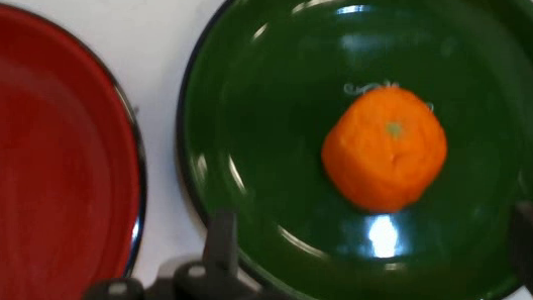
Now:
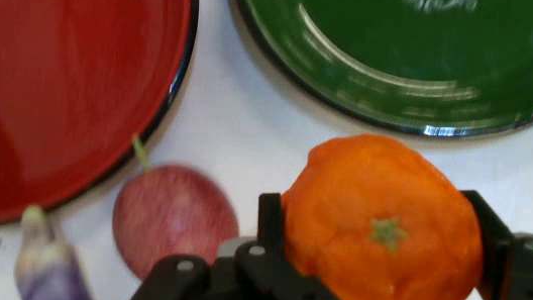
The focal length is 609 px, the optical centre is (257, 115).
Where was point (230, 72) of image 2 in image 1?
[184, 254]
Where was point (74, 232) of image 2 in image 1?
out of view
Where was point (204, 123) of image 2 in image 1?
out of view
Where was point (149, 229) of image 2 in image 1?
out of view
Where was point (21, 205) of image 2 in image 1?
out of view
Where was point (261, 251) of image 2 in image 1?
on the gripper
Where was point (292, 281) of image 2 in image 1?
on the gripper
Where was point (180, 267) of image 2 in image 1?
on the gripper
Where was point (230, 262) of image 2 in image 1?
on the gripper
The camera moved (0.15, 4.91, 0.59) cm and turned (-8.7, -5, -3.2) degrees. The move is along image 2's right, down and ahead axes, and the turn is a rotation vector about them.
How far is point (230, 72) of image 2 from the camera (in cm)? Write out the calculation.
Same point in image 1: (184, 254)
Lens distortion: small
Without the rotation = (184, 254) rotated by (8.7, 5, 3.2) degrees = (234, 156)
Parallax in y = 156 − 72 = 84 px
Pixels from centre = 156 − 115 = 41 px
Depth = (focal length × move down − pixels from centre × move ahead) / parallax = (609 × 4.91 − 41 × 0.59) / 84 = (2990.19 − 24.19) / 84 = 2966 / 84 = 35.3 cm
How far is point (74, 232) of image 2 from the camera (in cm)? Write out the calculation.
Same point in image 1: out of view, so can't triangulate
Depth by eye ≈ 34.9 cm
